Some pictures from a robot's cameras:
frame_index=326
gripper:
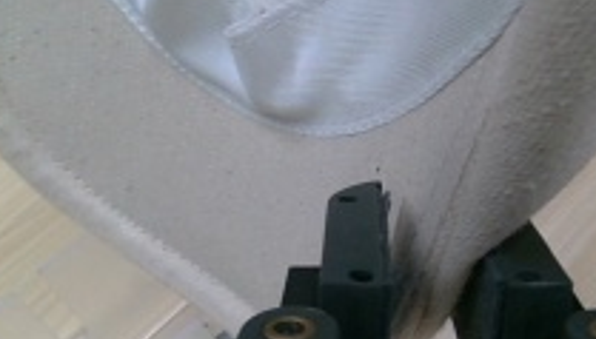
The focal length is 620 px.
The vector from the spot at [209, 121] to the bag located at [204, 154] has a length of 0.9cm.
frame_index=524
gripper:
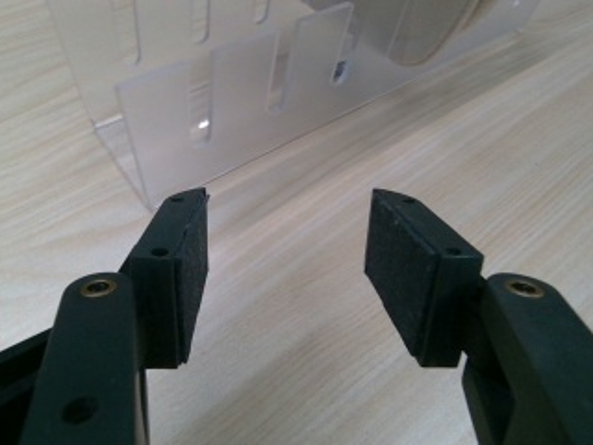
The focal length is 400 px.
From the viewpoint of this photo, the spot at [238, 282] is 16.5cm away.
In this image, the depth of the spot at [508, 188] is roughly 21.4cm.
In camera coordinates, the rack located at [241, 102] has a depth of 16.4cm.
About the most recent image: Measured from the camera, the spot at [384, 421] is 14.2cm away.
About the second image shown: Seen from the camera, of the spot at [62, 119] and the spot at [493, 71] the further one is the spot at [493, 71].
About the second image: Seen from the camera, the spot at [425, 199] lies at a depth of 20.3cm.
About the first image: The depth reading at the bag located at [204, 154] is 16.9cm.
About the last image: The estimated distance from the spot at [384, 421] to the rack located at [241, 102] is 13.2cm.
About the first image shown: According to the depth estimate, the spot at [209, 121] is 16.8cm from the camera.
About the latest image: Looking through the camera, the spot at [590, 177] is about 22.6cm away.
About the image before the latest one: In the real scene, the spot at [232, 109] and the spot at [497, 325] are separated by 10.3cm, point to point.
